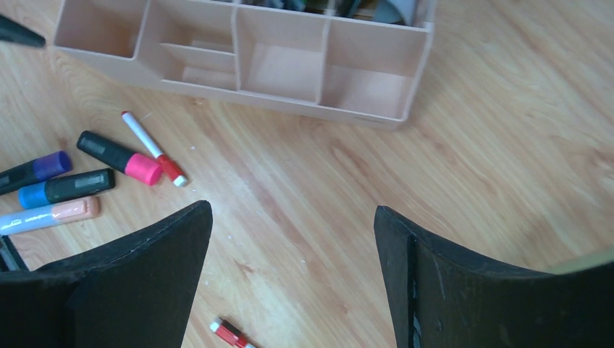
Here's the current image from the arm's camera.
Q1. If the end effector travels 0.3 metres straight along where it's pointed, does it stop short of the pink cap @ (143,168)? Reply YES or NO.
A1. NO

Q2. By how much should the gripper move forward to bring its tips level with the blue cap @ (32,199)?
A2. about 0.114 metres

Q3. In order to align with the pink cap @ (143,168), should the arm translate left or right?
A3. left

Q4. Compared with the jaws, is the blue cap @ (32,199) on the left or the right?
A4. left

